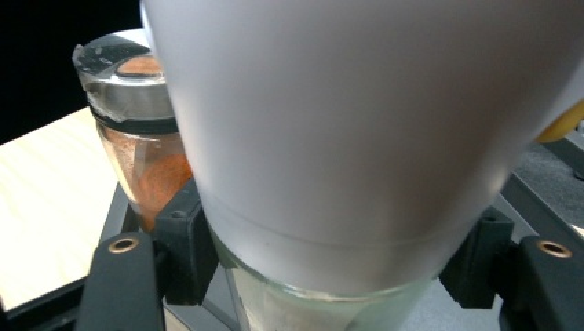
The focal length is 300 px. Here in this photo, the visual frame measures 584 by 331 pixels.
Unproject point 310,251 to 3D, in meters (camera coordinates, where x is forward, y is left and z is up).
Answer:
(0.057, -0.004, -0.016)

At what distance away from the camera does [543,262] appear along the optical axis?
62 millimetres

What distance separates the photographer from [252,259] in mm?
66

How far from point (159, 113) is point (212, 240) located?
5.5cm

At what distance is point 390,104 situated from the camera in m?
0.037

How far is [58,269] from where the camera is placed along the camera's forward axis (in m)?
0.292

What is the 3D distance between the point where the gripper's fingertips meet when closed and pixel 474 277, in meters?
0.057

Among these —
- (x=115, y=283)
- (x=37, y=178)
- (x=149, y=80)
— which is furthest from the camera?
(x=37, y=178)

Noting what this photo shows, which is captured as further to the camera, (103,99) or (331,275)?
(103,99)

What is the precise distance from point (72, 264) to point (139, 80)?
284 mm

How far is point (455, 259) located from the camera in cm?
8.0

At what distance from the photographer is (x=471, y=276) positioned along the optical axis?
0.246 feet

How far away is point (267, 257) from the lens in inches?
2.46

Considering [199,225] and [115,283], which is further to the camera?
[199,225]

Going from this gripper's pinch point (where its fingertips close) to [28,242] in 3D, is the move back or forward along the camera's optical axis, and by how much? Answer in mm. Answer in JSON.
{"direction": "forward", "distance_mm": 203}

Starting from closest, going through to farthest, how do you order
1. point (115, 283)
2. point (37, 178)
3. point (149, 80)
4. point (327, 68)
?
point (327, 68), point (115, 283), point (149, 80), point (37, 178)

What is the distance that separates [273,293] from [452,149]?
2.03 inches

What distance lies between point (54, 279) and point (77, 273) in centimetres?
2.1

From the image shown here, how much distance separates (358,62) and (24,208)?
45.2 cm

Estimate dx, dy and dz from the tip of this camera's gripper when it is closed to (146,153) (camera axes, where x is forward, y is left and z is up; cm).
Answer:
(1.0, 6.8, 1.1)

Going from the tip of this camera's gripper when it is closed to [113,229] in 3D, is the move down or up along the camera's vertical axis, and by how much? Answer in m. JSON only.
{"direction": "down", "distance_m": 0.030}

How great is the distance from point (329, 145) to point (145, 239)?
0.051 metres

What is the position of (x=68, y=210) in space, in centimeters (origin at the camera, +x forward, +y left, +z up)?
(34.6, 26.0, -5.3)

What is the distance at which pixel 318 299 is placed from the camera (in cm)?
6.8

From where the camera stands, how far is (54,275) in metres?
0.288

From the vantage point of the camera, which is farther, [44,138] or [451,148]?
[44,138]

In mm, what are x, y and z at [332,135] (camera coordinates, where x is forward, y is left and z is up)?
(40, -6, 4)
